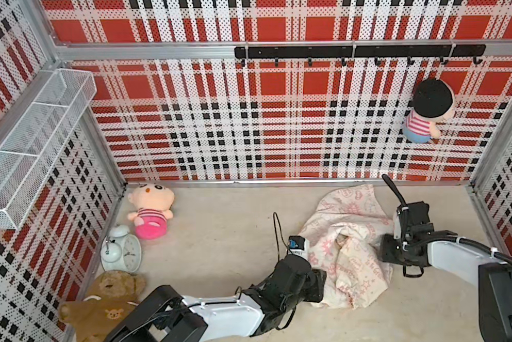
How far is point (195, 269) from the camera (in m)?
1.02
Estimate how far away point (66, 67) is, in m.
0.93
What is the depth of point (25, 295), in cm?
82.7
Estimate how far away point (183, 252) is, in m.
1.07
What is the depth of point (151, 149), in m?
1.17
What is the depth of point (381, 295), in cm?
94.4
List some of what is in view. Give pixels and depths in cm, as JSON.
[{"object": "white alarm clock", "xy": [121, 249], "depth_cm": 94.5}, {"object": "pink pig plush doll", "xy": [154, 202], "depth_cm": 111.1}, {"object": "black hook rail", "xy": [376, 52], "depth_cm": 89.0}]
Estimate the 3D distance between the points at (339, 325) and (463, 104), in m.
0.70
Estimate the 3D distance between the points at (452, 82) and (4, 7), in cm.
103.1
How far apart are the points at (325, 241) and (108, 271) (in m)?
0.54
